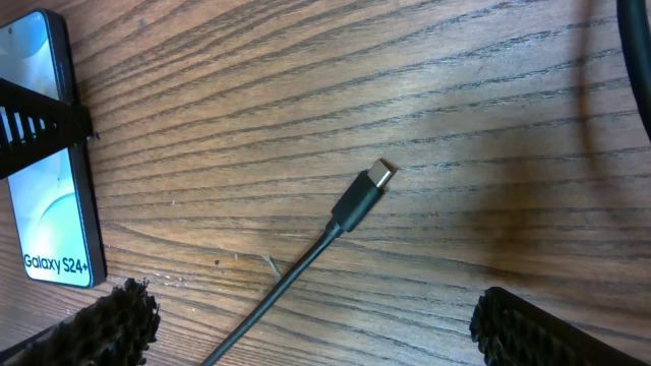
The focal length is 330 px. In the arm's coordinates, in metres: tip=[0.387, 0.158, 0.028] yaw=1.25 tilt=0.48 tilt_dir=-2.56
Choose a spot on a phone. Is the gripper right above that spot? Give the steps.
Phone: pixel (51, 187)
Spot straight below the gripper: (357, 261)
Gap right in the picture ≈ -0.181 m
Gap up in the picture ≈ 0.018 m
Picture right, in the arm's axes = (cos(yaw), sin(yaw)) = (cos(1.25), sin(1.25)) = (0.315, 0.949)
Picture up, in the arm's axes = (-sin(yaw), cos(yaw)) = (-0.949, 0.315)
Move = gap right × picture right + gap up × picture up = -0.181 × (0.315, 0.949) + 0.018 × (-0.949, 0.315) = (-0.074, -0.166) m
Target = tip + move = (0.387, 0.158) + (-0.074, -0.166) = (0.313, -0.008) m
Length of the move = √((-0.074)² + (-0.166)²) = 0.182 m
Lined up (within 0.02 m)? 0.182 ≥ 0.02, so no
